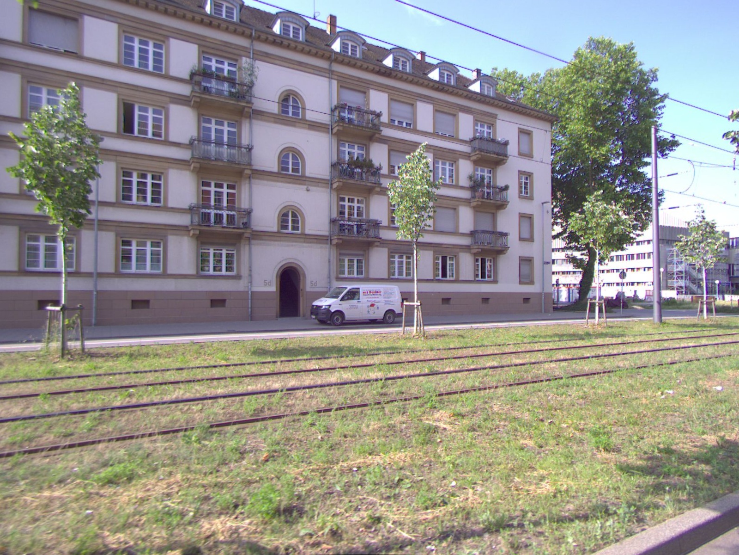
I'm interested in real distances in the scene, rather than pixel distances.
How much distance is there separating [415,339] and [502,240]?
22231 millimetres

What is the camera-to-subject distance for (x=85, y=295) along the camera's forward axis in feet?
67.4

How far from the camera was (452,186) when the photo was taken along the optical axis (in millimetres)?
31702

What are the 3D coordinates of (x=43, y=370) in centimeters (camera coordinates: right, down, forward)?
(-617, 168, 856)

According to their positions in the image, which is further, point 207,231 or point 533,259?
point 533,259

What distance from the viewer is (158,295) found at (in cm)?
2205

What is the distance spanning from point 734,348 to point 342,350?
32.8 feet

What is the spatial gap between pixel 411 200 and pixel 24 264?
17.0 m

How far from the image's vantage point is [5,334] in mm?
15936

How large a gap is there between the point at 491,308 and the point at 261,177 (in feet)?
60.7

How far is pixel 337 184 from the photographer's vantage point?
2650 centimetres

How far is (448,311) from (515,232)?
856 centimetres

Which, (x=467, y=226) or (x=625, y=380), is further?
(x=467, y=226)

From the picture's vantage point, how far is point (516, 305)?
34435 millimetres

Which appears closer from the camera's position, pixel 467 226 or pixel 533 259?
pixel 467 226

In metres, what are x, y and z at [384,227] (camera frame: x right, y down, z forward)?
(0.99, -3.05, 28.81)

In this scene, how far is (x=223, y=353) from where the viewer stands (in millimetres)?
10770

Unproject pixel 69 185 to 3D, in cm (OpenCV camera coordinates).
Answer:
(-661, -195, 999)

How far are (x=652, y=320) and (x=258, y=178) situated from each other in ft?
70.2

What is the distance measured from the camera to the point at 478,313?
29175mm

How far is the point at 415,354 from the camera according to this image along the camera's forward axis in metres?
11.0

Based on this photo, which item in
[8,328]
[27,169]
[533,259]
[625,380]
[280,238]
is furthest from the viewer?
[533,259]

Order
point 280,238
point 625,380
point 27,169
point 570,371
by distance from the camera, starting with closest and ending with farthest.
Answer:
point 625,380 → point 570,371 → point 27,169 → point 280,238
